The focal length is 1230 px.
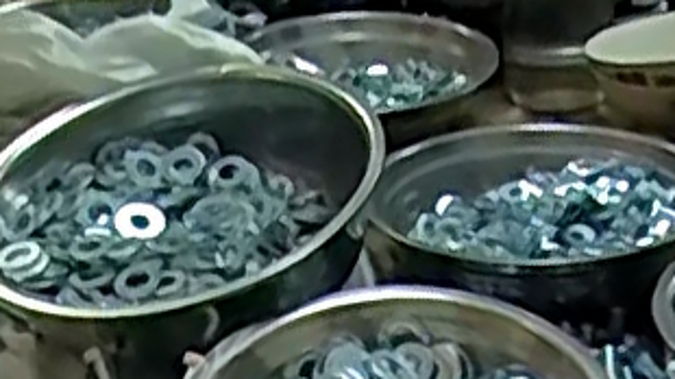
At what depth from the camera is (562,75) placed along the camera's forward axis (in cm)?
105.5

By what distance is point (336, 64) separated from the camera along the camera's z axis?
3.324 ft

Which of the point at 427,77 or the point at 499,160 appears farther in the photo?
the point at 427,77

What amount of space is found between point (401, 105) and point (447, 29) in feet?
0.293

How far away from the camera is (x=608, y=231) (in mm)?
782

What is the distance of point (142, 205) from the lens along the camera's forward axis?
68.8 cm

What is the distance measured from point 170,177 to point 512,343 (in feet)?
0.807

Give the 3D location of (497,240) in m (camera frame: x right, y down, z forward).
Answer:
(0.101, 0.032, 0.773)

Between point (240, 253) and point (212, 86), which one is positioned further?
point (212, 86)

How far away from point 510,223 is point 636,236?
3.40 inches

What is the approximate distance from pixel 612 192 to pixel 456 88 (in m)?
0.179

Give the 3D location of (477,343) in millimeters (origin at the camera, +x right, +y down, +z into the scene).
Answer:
(66, 72, 572)

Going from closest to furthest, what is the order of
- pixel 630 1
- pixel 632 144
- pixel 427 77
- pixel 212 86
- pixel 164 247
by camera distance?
pixel 164 247 → pixel 212 86 → pixel 632 144 → pixel 427 77 → pixel 630 1

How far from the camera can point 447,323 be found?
1.882 feet

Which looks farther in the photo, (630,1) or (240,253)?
(630,1)

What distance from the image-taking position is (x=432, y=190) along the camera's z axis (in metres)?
0.843

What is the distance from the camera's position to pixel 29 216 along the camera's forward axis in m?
0.688

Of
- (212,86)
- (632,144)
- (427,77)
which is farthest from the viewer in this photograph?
(427,77)

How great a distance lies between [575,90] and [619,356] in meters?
0.415

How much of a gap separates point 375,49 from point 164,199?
36.4 centimetres

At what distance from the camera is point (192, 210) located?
2.260 feet

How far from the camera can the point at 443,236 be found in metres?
0.798

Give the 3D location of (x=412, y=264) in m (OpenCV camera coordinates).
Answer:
(0.045, 0.045, 0.732)
